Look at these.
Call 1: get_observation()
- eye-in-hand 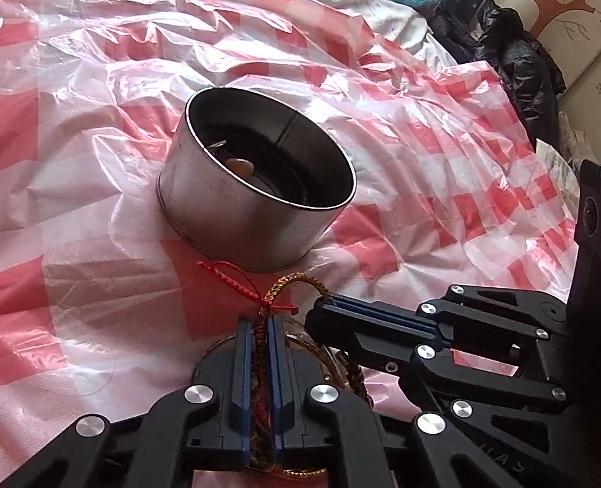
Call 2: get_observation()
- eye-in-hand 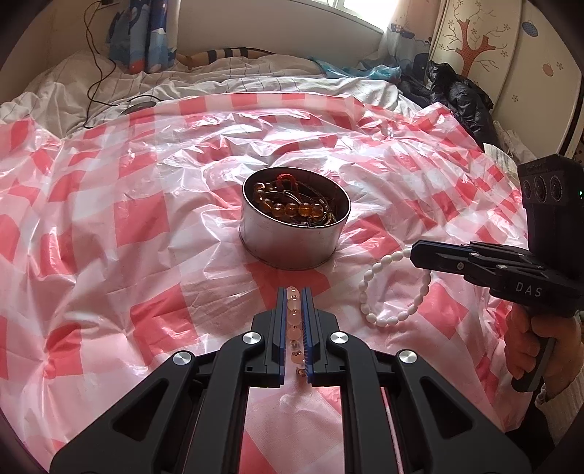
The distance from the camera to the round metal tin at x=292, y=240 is 0.170 metres.
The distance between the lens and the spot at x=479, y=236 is 0.263 metres.
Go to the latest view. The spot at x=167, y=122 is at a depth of 0.329 metres.
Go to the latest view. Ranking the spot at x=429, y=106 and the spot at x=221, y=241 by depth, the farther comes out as the spot at x=429, y=106.
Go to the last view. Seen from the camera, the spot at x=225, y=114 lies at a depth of 0.364 metres.
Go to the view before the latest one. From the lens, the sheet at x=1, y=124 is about 0.119 metres away.
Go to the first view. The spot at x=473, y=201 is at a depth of 0.402 metres.
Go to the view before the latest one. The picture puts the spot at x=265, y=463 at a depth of 0.120 metres.
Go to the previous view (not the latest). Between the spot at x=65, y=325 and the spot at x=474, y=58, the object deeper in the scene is the spot at x=474, y=58.
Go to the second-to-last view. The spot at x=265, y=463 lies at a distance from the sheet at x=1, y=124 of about 0.202 metres.
